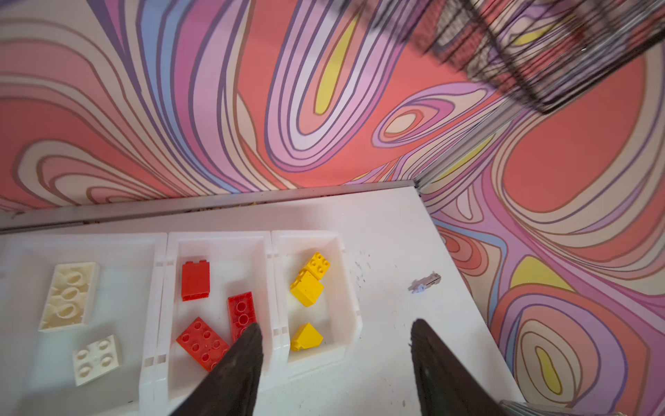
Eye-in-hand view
### the yellow lego at (306, 288), width
Approximately 1.8 in.

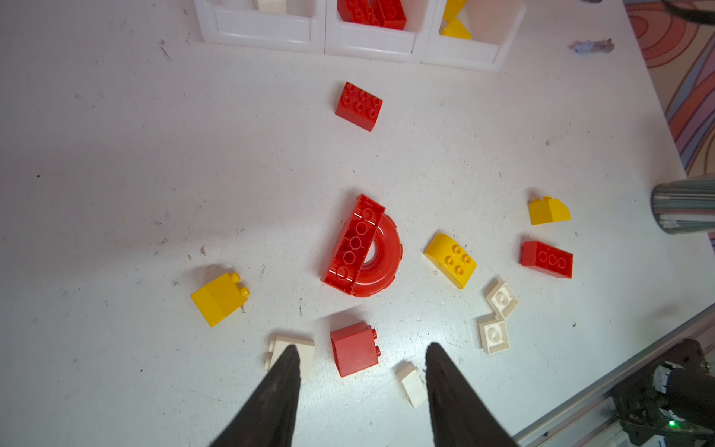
### the yellow brick at (445, 253), width
Approximately 1.4 in.

